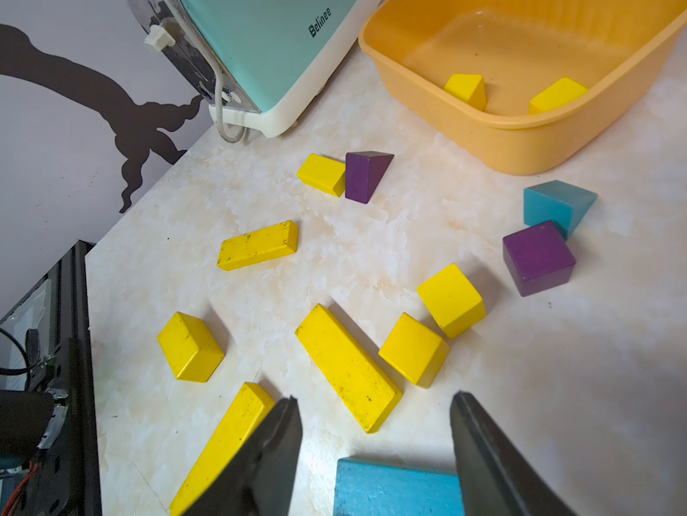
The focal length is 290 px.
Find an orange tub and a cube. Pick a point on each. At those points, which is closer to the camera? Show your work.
Orange tub: at (527, 44), depth ≈ 28.0 cm
Cube: at (452, 299), depth ≈ 17.7 cm
Comparison: 17.7 < 28.0
Answer: cube
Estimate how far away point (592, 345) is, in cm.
16.5
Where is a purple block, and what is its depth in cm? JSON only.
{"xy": [366, 165], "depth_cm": 26.5}
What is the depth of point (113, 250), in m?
0.437
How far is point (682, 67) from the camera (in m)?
0.215
